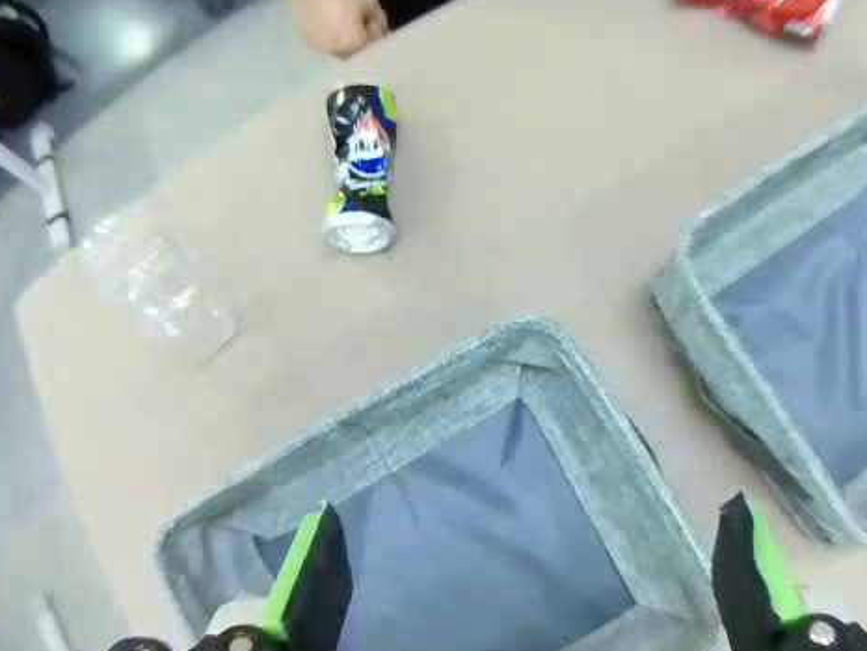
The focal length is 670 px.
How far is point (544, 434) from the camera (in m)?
0.425
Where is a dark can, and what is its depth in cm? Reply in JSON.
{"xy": [358, 170], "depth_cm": 43.7}
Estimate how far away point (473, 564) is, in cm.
41.7
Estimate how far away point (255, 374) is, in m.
0.463
